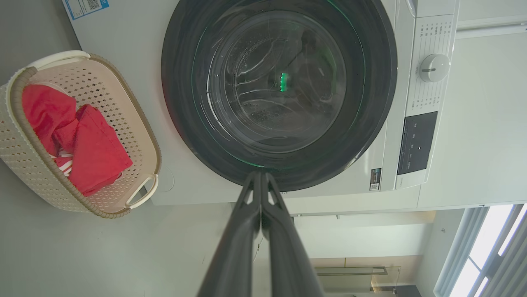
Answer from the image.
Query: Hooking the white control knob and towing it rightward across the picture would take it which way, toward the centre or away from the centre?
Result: away from the centre
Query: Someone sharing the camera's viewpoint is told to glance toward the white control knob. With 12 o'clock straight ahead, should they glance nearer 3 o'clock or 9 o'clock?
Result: 3 o'clock
